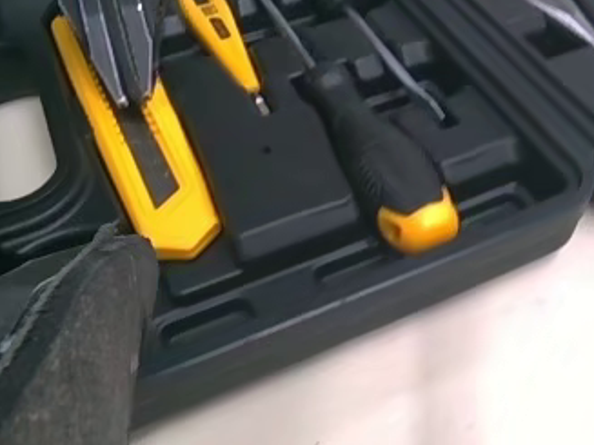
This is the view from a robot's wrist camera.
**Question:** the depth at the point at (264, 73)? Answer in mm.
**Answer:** 261

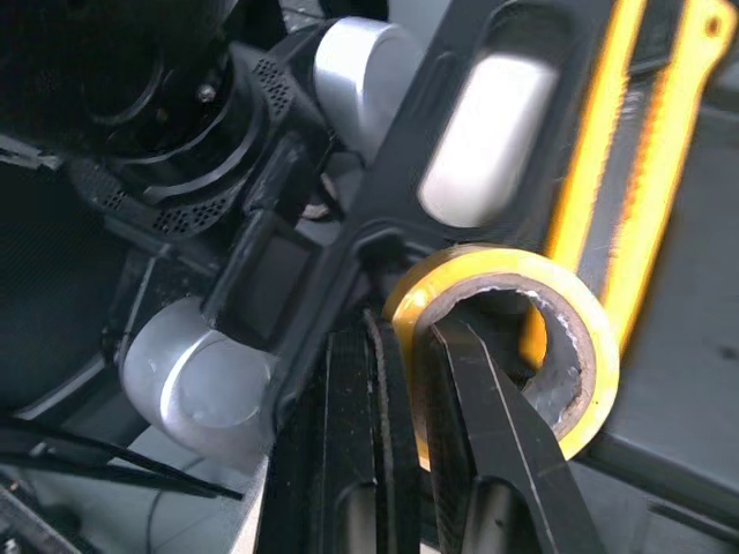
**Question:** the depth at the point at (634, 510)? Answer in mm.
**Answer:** 117

